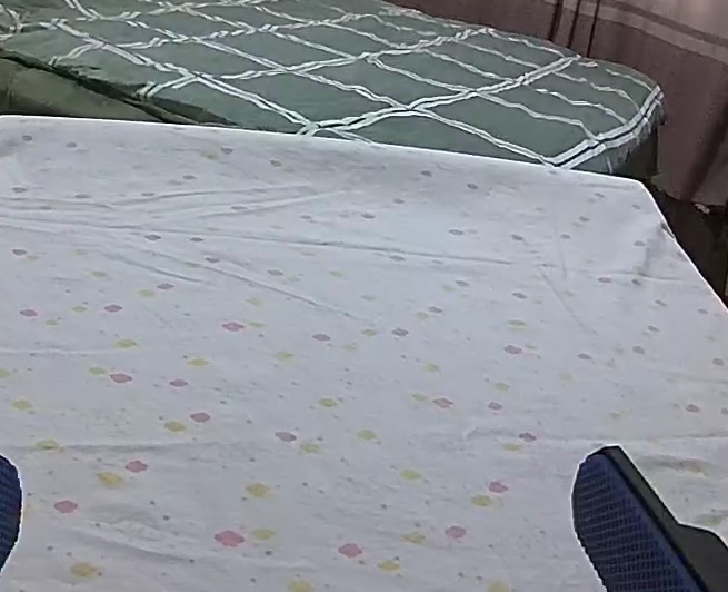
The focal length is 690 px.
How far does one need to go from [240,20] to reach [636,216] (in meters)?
1.69

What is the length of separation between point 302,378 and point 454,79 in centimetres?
152.1

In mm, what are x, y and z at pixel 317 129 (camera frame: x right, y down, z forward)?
(-80, -294, 1188)

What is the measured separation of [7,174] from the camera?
1.599 ft

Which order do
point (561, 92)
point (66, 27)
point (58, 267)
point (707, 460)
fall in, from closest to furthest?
point (707, 460) < point (58, 267) < point (66, 27) < point (561, 92)

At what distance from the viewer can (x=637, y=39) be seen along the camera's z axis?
2866mm

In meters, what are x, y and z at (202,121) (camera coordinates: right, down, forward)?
(-0.294, -0.321, 1.207)

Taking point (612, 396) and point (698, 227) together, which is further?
point (698, 227)

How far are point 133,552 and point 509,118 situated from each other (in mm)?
1384

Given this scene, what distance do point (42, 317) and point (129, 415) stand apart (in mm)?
95

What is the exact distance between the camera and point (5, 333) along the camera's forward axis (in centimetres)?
34.5

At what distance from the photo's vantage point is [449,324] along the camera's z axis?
43.7cm

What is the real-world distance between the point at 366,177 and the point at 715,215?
2.85m

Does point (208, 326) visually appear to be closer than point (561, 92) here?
Yes

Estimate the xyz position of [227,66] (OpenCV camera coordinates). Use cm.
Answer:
(-31.1, -53.3, 150.3)

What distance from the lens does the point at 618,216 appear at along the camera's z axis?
1.985 ft

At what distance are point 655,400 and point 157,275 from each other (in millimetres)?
327

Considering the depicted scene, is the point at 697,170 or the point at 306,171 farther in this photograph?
the point at 697,170

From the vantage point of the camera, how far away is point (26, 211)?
1.493ft

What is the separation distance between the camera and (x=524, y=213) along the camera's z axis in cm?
58.2

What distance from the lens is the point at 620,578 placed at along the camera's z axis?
3.69 inches

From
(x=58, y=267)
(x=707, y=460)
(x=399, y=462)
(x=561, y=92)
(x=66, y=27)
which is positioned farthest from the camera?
(x=561, y=92)

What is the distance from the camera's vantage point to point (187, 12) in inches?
77.45
